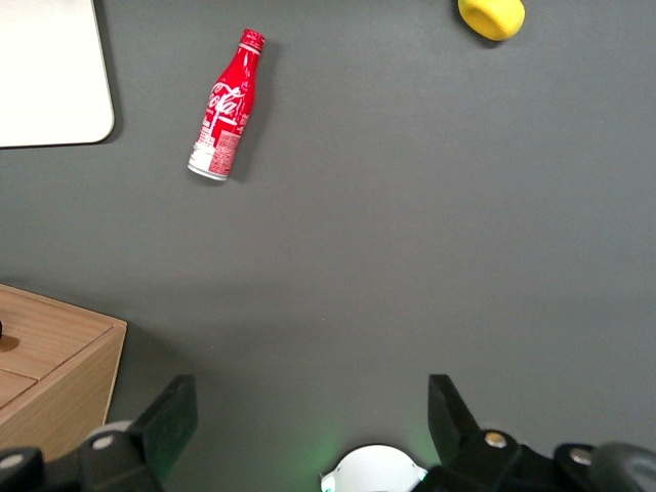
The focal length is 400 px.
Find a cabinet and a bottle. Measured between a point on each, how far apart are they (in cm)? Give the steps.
Cabinet: pixel (51, 370), depth ~ 45.1 cm
Bottle: pixel (227, 106), depth ~ 47.8 cm
Difference across the image ~ 37.0 cm
Depth difference = 47.8 - 45.1 = 2.7 cm
Total distance = sqrt(difference across the image**2 + depth difference**2) = sqrt(37.0**2 + 2.7**2) = 37.1 cm
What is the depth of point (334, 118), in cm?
53.6
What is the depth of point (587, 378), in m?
0.632
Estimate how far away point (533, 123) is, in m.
0.538
